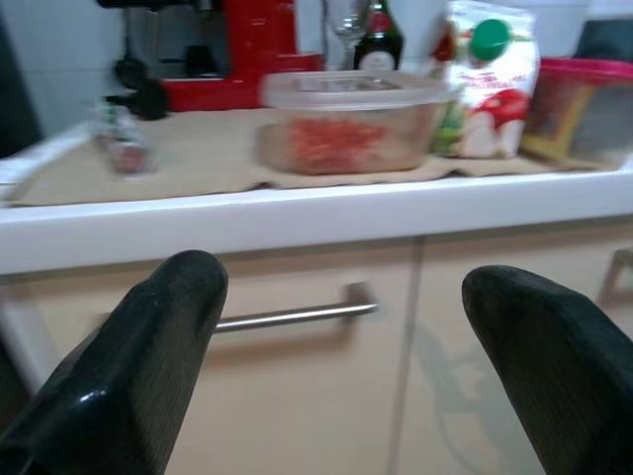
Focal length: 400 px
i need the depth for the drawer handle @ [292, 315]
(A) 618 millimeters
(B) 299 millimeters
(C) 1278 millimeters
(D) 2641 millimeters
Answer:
B
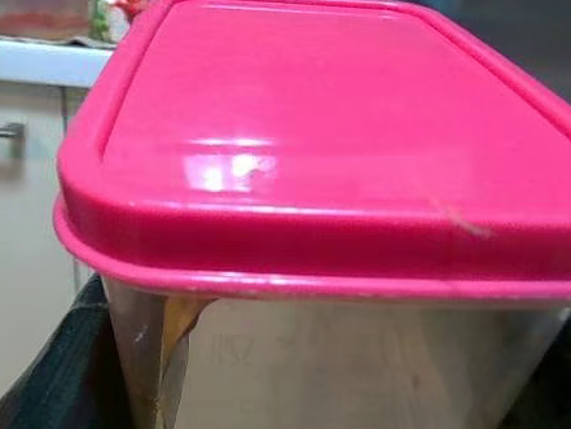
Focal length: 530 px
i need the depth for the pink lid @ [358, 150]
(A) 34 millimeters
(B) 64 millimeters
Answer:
B
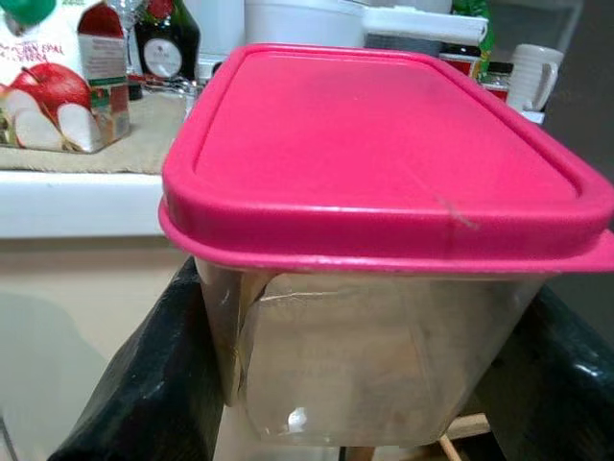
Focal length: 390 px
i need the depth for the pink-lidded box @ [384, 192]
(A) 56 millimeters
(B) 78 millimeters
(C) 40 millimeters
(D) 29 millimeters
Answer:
A
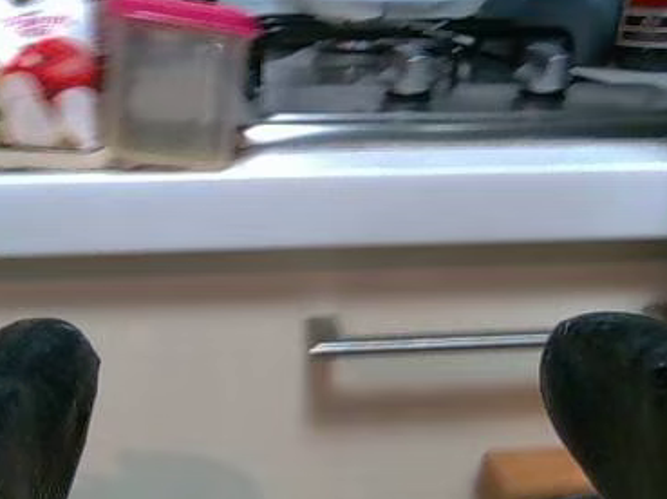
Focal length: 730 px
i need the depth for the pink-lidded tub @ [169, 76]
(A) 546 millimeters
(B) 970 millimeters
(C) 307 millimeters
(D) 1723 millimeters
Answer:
C
